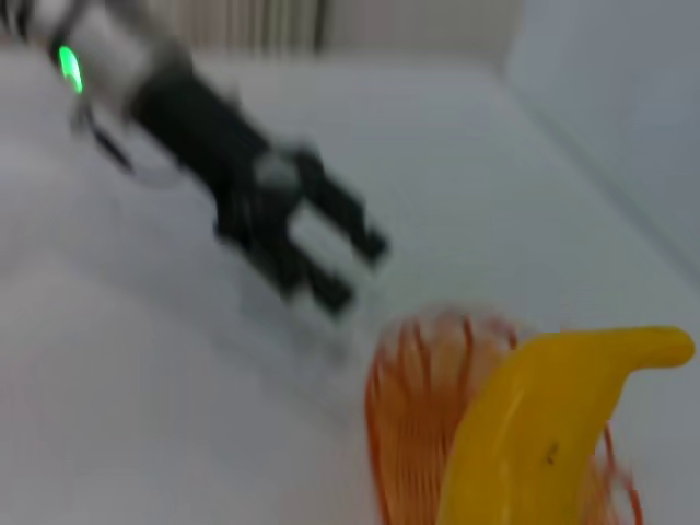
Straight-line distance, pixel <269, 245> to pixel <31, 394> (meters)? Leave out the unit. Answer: 0.144
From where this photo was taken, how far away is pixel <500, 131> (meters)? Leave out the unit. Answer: 0.664
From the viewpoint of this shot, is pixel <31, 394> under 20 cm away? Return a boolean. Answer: False
